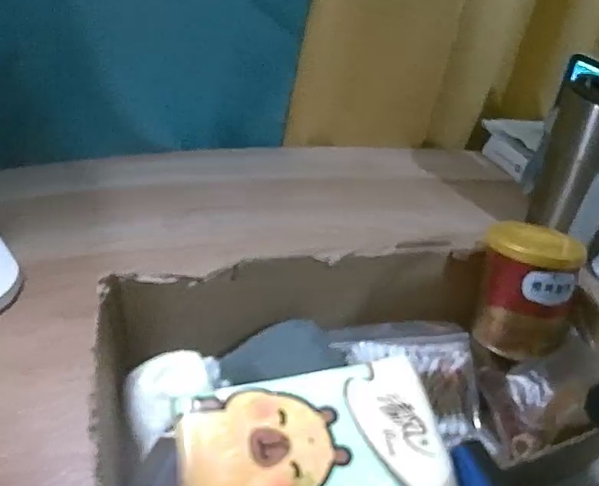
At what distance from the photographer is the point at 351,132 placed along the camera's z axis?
497 millimetres

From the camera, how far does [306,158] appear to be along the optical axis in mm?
474

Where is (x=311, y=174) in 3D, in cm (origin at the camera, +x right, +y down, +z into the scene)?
(1.1, -6.6, 44.6)

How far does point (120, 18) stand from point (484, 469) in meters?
0.41

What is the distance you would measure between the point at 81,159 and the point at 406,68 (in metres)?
0.33

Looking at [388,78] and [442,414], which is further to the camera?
[388,78]

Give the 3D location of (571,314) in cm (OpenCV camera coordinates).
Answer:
(15.4, 3.5, 23.3)

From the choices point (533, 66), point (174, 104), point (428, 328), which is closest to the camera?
point (428, 328)

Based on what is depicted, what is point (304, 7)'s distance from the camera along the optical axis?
1.292 ft

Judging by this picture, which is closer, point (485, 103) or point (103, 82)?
point (103, 82)

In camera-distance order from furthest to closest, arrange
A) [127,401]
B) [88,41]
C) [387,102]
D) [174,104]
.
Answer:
[387,102] > [174,104] > [88,41] > [127,401]

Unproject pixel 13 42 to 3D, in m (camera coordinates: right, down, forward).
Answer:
(-0.243, -0.185, 0.326)

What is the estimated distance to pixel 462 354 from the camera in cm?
22.7

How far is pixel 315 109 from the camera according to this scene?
467 mm

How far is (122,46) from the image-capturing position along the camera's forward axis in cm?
36.7

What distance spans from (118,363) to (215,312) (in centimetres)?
5.5

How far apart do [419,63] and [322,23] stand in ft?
0.36

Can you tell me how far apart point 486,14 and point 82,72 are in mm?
410

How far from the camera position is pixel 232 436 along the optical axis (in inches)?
3.77

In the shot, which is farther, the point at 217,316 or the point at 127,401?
the point at 217,316

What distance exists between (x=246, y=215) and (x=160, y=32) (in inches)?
7.19

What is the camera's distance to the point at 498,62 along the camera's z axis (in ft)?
1.72

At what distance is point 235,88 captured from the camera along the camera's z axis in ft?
1.42
